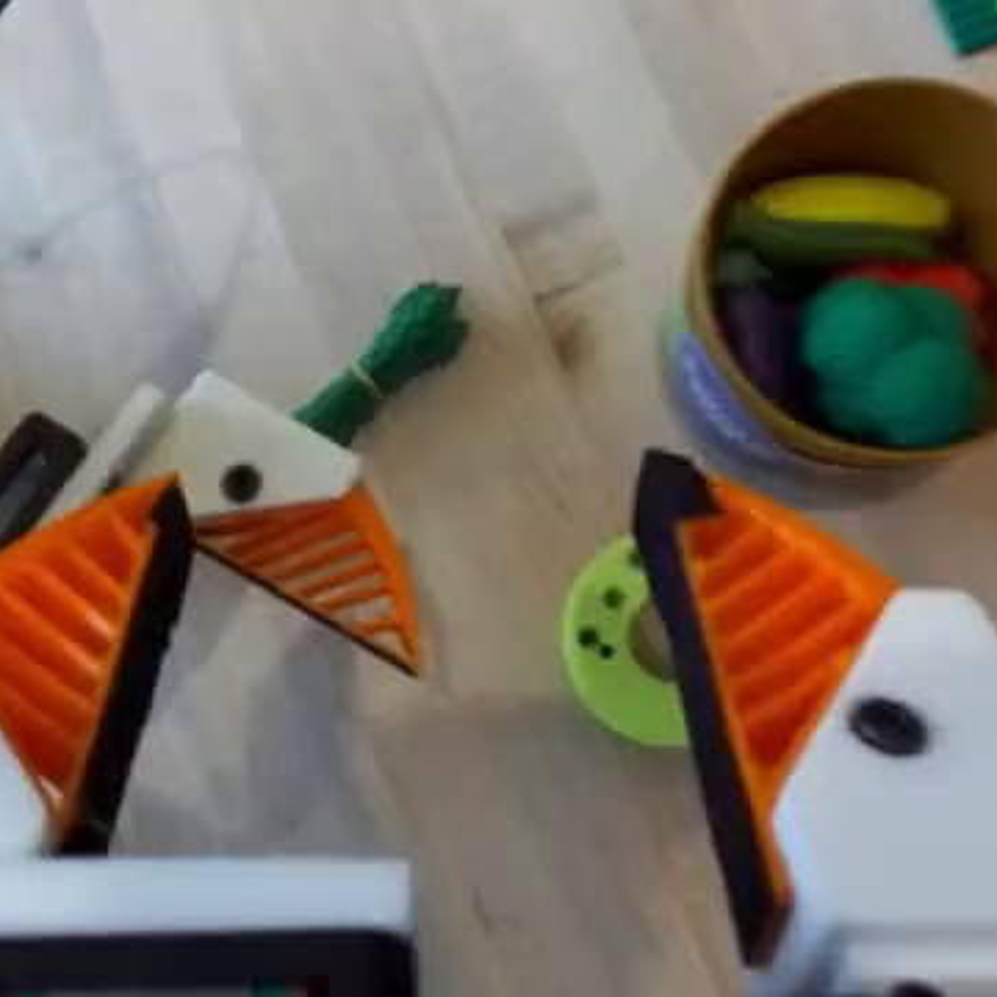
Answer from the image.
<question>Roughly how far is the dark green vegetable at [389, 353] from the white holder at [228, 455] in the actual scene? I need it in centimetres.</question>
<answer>About 17cm apart.</answer>
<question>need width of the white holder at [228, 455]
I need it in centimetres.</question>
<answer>Around 4cm, I'd say.</answer>
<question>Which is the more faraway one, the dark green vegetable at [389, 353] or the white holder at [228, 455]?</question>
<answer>The dark green vegetable sits farther back.</answer>
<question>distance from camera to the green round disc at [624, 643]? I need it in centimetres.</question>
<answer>Close to 40cm.</answer>
